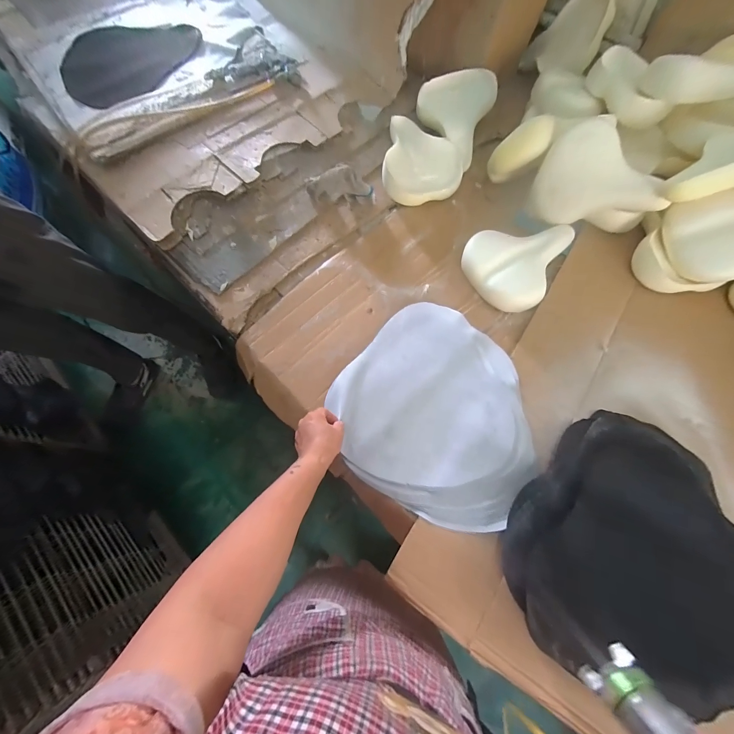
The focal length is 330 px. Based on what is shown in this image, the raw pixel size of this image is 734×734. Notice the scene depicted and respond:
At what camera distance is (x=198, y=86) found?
81.9 cm

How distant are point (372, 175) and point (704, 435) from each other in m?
0.861

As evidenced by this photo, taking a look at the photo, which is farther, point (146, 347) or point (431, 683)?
point (146, 347)

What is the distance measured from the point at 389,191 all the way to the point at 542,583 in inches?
31.46

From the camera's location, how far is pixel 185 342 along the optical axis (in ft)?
4.409

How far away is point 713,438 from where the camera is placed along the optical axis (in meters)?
0.587

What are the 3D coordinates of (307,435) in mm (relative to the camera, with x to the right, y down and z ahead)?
(-92, 105, 503)

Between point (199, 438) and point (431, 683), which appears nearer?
point (431, 683)

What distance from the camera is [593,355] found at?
64.7 centimetres

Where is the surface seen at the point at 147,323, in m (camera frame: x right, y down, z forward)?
(-0.833, -0.165, 1.234)

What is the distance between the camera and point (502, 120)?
901 mm

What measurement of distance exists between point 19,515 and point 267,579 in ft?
2.279

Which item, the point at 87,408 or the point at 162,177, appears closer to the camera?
the point at 162,177

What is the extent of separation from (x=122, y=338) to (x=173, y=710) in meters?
1.614

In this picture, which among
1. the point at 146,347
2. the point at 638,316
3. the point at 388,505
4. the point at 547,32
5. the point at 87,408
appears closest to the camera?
the point at 388,505

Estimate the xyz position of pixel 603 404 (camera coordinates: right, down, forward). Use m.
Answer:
(0.449, 0.071, 0.619)

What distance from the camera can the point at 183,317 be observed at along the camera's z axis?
50.93 inches

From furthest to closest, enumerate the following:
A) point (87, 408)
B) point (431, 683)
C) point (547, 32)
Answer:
point (87, 408), point (547, 32), point (431, 683)

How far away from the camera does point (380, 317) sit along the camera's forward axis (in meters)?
0.675

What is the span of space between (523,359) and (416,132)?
1.955ft

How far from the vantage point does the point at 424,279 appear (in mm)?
715

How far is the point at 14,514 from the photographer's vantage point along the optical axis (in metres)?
0.654

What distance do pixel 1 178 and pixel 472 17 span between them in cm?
183.9
